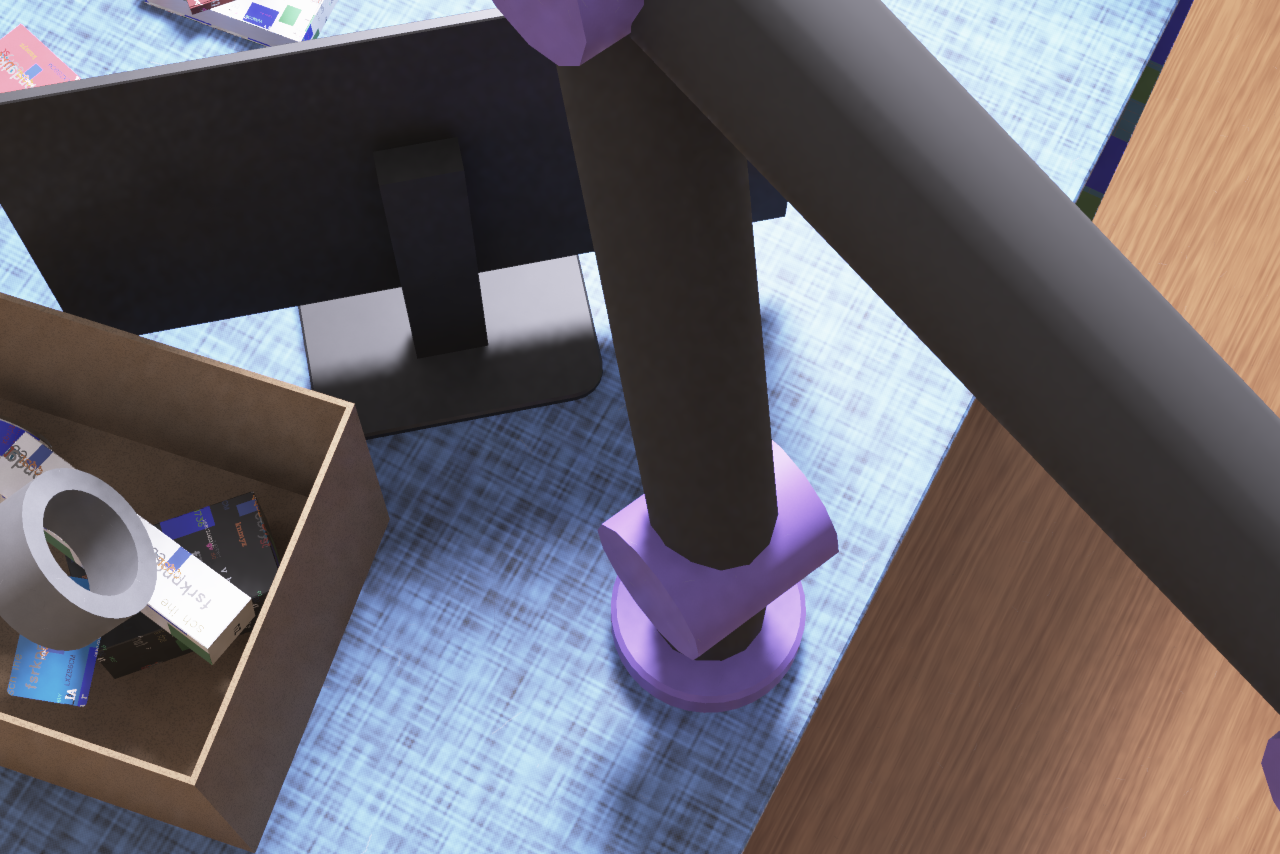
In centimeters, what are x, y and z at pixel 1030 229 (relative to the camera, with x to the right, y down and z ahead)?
(15.1, -7.6, 78.5)

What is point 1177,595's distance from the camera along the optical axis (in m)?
0.816

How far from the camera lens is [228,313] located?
4.825 feet

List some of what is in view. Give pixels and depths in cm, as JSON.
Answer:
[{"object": "monitor", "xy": [332, 211], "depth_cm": 136.7}]

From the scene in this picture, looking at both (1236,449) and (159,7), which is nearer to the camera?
(1236,449)

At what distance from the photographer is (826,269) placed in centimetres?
158.9

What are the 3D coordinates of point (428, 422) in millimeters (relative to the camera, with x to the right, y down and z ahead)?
(-159, -3, 1526)

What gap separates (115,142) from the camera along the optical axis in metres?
1.235

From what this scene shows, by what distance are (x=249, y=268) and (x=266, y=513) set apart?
0.642ft

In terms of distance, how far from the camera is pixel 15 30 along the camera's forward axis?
1.630 m

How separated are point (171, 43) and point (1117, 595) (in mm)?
1262

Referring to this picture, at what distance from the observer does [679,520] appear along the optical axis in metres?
1.213

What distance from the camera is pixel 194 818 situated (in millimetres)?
1348

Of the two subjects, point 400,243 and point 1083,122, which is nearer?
point 400,243

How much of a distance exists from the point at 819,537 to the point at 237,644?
45.0 centimetres

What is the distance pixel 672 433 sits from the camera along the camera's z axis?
3.678 ft

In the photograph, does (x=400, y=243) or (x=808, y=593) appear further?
(x=808, y=593)

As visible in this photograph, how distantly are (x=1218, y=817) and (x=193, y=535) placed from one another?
1.306m
